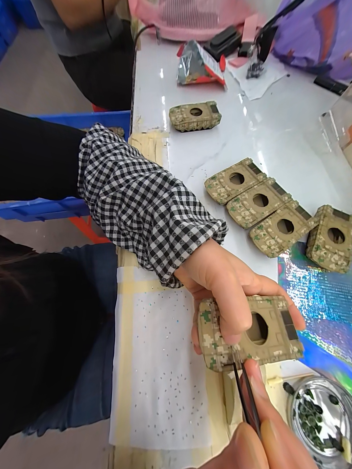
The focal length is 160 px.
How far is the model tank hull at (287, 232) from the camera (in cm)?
23.5
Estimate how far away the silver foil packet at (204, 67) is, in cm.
34.6
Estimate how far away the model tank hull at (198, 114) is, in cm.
31.2
